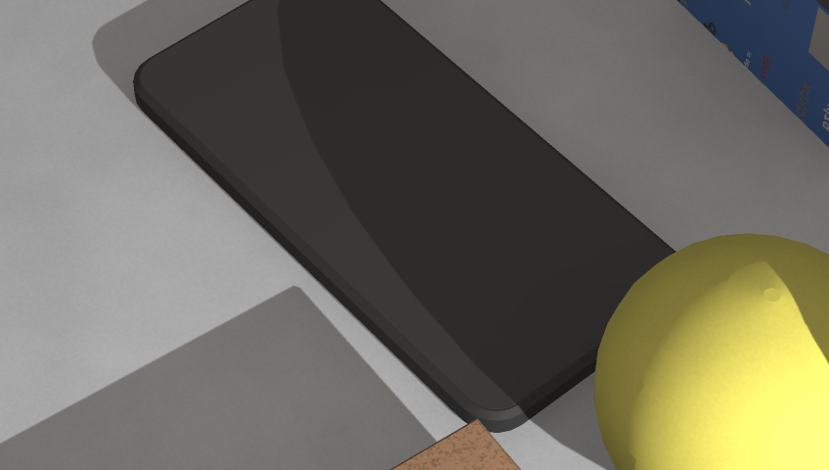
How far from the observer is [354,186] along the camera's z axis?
529 mm

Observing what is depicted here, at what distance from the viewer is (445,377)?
49.4 cm

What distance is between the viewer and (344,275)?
1.679 ft

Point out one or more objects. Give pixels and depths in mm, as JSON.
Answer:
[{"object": "phone", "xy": [406, 196], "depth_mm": 527}]

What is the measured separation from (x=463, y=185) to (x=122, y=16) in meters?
0.111

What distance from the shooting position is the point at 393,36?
0.561m

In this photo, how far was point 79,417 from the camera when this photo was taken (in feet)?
1.625

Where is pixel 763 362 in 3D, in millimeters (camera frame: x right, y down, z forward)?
(70, 25, 430)

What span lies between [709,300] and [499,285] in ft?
0.271

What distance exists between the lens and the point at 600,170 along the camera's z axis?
21.42 inches

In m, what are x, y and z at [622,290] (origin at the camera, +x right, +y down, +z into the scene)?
(0.049, 0.013, 0.510)

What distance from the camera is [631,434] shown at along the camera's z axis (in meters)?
0.445

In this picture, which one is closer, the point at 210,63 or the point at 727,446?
the point at 727,446

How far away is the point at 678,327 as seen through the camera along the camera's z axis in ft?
1.438

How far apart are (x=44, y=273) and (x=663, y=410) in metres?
0.165

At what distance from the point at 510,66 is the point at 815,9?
83 mm

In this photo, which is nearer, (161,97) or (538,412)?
(538,412)
